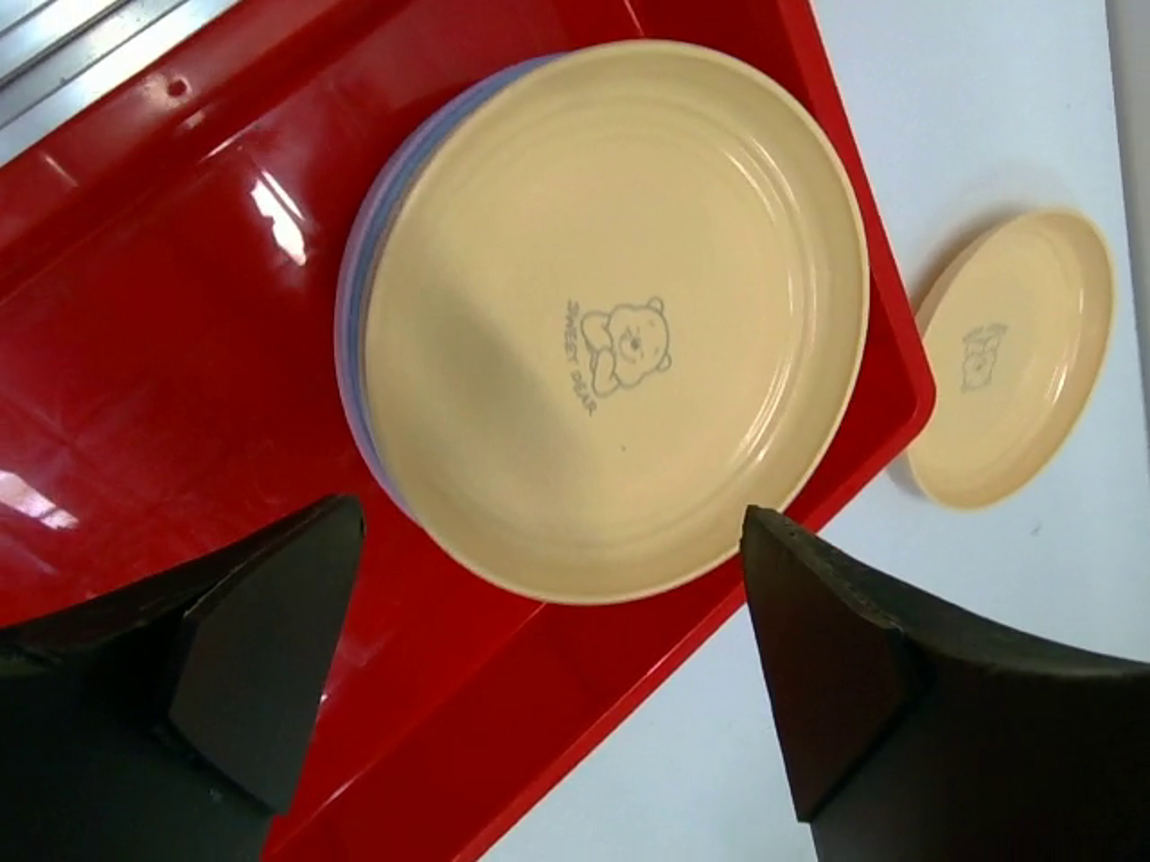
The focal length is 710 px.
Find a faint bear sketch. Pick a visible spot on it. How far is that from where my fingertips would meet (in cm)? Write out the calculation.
Where the fingertips would meet: at (546, 516), depth ≈ 14.9 cm
Faint bear sketch: at (629, 340), depth ≈ 26.0 cm
Ahead = object depth - fingertip depth = 26.0 - 14.9 = 11.1 cm
Right of the fingertips ≈ 2.6 cm
Down from the fingertips ≈ -5.2 cm
Total distance = √(ahead² + right² + down²) = √(11.1² + 2.6² + (-5.2)²) = 12.5 cm
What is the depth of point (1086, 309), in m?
0.489
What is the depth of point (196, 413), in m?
0.267
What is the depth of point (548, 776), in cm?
31.0
